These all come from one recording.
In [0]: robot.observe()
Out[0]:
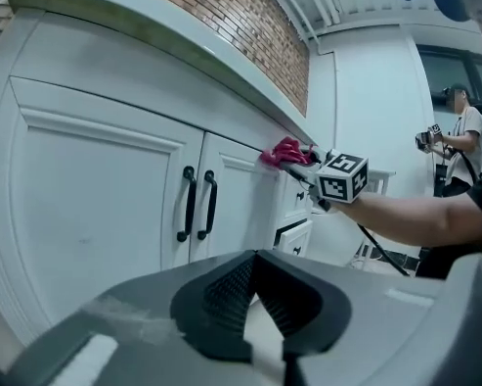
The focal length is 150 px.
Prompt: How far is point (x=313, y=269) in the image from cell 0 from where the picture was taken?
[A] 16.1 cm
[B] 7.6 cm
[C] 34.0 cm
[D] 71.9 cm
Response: B

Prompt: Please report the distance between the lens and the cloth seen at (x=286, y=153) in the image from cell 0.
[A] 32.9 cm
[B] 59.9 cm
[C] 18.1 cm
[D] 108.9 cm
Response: A

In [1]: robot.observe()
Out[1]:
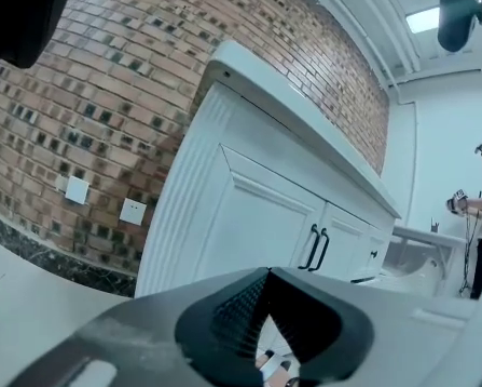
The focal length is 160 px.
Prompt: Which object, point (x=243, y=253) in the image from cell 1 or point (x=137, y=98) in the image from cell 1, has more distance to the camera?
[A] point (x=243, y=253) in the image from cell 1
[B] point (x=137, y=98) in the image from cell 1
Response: B

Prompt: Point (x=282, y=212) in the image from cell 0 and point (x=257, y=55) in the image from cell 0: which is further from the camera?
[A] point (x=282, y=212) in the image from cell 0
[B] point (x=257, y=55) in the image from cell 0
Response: B

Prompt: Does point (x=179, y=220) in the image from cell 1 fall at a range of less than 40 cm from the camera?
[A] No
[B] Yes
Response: B

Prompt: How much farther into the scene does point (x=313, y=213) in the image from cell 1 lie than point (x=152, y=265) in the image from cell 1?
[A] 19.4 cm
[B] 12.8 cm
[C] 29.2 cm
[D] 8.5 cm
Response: B

